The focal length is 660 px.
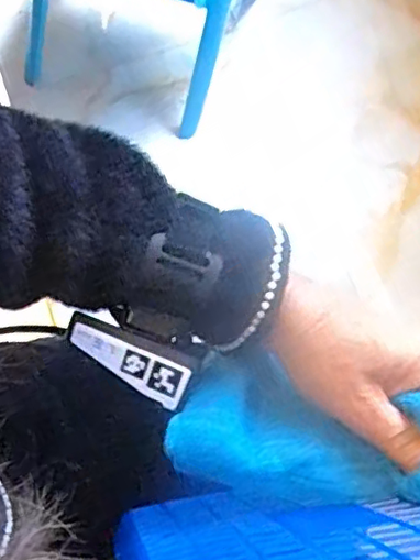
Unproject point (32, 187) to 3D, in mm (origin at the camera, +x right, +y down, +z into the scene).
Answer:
(-75, -39, 275)

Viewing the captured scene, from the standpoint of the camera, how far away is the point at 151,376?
32.5cm

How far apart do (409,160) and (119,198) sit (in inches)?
41.04

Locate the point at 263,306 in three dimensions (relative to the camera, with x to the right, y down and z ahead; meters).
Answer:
(0.024, 0.012, 0.309)

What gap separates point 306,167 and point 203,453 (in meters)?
0.963

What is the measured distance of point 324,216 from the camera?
1.182 metres

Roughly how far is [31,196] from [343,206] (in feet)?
3.241

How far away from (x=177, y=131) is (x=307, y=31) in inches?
12.62

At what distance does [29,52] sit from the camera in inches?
47.14

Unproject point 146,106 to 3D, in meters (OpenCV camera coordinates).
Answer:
(-0.120, -0.326, 1.245)

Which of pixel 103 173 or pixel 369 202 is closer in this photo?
pixel 103 173

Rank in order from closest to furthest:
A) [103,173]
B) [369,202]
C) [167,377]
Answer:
1. [103,173]
2. [167,377]
3. [369,202]

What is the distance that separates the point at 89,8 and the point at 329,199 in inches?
23.84

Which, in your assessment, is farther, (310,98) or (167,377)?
(310,98)

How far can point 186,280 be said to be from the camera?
12.05 inches

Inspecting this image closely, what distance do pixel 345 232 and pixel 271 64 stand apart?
36.0 centimetres

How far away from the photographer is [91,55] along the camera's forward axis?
4.206ft

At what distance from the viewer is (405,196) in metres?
1.268

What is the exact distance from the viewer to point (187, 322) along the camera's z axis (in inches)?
12.94

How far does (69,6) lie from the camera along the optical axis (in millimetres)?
1290

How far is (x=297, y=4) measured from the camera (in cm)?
131.0

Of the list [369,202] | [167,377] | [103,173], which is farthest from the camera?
[369,202]
